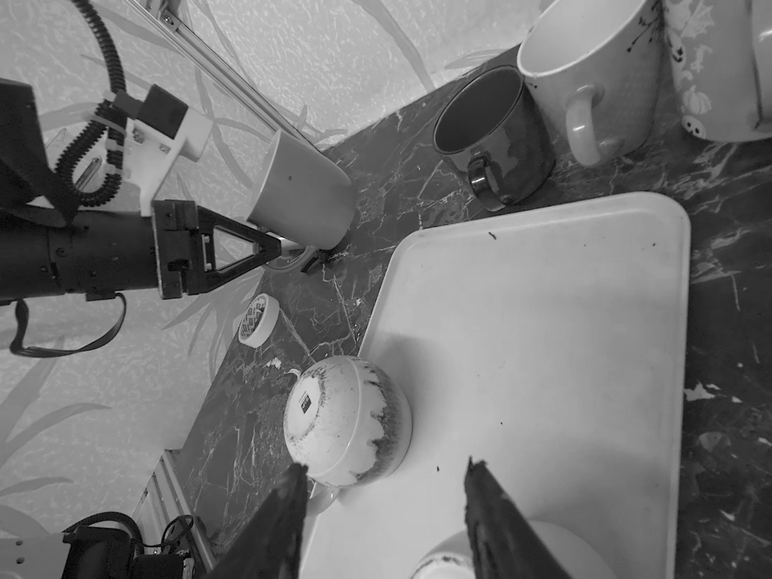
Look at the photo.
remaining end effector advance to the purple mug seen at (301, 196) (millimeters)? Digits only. 235
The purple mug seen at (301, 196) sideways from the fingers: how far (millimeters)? 68 left
